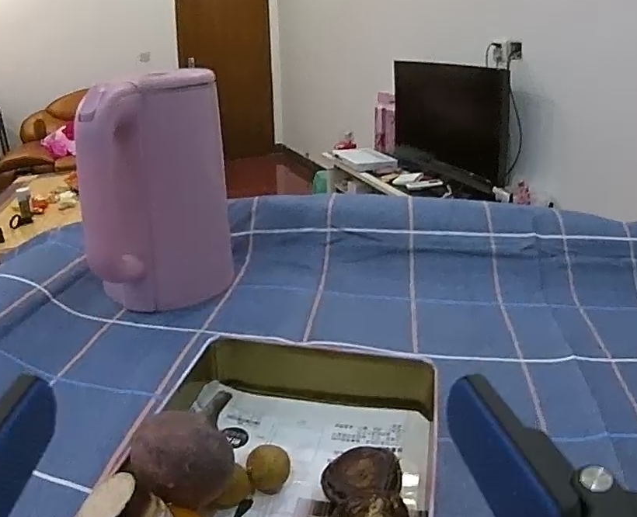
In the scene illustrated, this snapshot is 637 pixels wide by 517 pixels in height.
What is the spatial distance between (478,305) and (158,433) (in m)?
0.335

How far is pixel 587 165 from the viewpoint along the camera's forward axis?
1412 millimetres

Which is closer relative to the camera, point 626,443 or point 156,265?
point 626,443

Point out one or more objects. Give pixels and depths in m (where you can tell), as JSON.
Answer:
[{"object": "lilac kettle", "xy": [154, 194], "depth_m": 0.387}, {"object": "pink tin", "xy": [425, 487]}, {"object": "blue checked tablecloth", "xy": [534, 310], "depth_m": 0.427}, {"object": "round purple root", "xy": [182, 459], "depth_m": 0.188}]

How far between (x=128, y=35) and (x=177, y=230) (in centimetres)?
406.7

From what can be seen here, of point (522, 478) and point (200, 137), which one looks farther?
point (200, 137)

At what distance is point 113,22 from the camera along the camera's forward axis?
11.603 ft

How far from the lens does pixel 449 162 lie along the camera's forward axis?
1950 mm

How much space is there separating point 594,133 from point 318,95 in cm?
254.6

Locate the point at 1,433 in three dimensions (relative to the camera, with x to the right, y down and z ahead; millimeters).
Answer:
(-60, 35, 73)

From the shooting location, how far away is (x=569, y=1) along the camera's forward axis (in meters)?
1.283

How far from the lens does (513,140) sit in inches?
68.22

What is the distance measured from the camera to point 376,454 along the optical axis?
0.237 meters

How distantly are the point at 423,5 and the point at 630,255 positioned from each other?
80.14 inches

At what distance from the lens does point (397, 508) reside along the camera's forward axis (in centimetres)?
19.9

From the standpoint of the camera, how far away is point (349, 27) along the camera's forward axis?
9.353ft

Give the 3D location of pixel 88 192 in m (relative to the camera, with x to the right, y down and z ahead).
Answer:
(-0.172, -0.049, 0.325)
